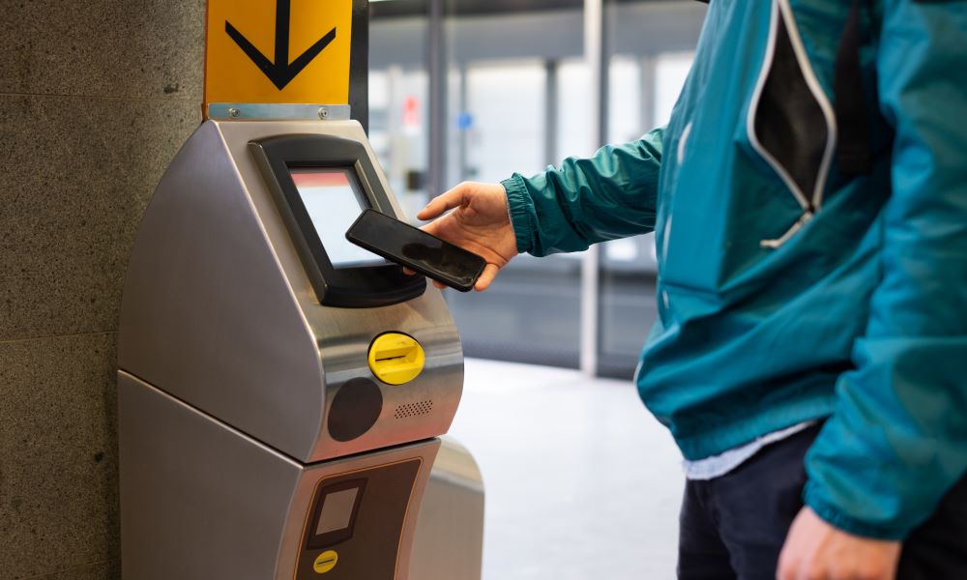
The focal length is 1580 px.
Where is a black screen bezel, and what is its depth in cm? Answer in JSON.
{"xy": [303, 225], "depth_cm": 172.5}
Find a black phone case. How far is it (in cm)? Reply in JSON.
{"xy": [411, 262], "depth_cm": 173.0}
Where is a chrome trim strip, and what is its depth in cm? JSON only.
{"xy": [278, 111], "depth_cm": 193.5}
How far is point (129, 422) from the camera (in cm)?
194.3
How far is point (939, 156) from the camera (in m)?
1.247
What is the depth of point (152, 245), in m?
1.871
